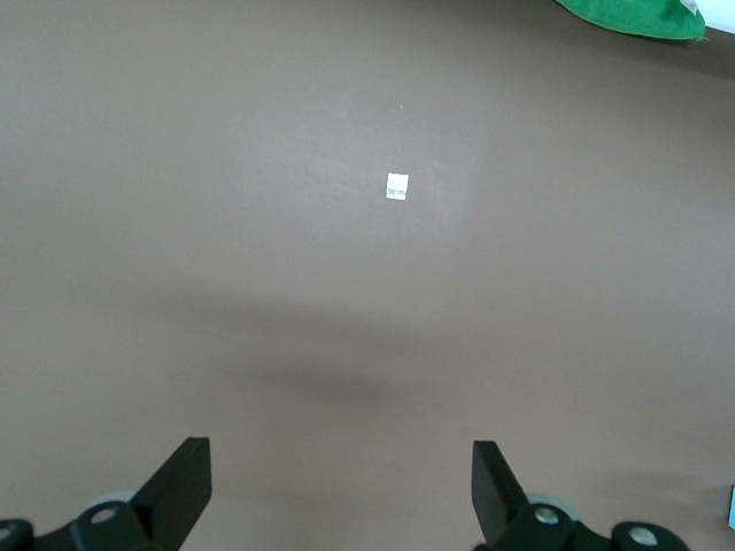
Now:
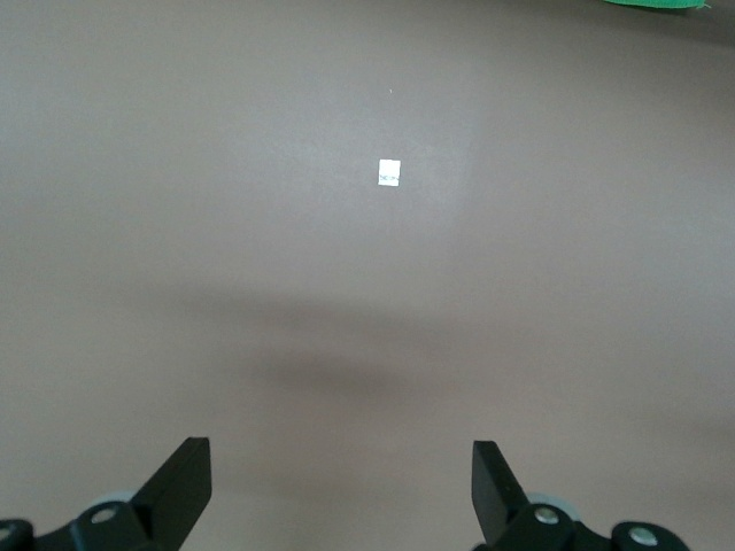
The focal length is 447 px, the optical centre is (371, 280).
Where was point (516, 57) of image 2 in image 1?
[523, 79]
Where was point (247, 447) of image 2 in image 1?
[246, 454]
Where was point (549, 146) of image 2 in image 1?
[553, 166]
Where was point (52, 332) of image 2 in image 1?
[54, 333]
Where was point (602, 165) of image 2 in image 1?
[603, 186]
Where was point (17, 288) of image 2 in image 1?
[21, 289]
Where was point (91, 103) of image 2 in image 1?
[104, 108]
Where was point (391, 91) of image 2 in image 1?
[401, 107]
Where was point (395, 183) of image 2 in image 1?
[402, 196]
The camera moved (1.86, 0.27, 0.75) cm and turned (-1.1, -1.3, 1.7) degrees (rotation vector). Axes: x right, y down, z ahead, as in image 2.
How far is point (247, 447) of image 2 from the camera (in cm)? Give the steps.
Match in image 1: (246, 454)
Lens distortion: small
Corrected for the turn = (246, 454) rotated by (1.1, 1.3, -1.7) degrees = (263, 447)
Shift in x = 263 - 247 = 16 px
Pixels from centre = 263 - 371 = -108 px
Depth = (focal length * move right - pixels from centre * move ahead) / shift = (447 * 1.86 - (-108) * 0.75) / 16 = (831.42 - (-81)) / 16 = 912.42 / 16 = 57.0 cm
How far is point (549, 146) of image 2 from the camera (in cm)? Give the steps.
Match in image 1: (553, 166)
Lens distortion: small
Corrected for the turn = (553, 166) rotated by (1.1, 1.3, -1.7) degrees = (562, 150)
Shift in x = 562 - 549 = 13 px
Pixels from centre = 562 - 371 = 191 px
Depth = (focal length * move right - pixels from centre * move ahead) / shift = (447 * 1.86 - 191 * 0.75) / 13 = (831.42 - 143.25) / 13 = 688.17 / 13 = 52.9 cm
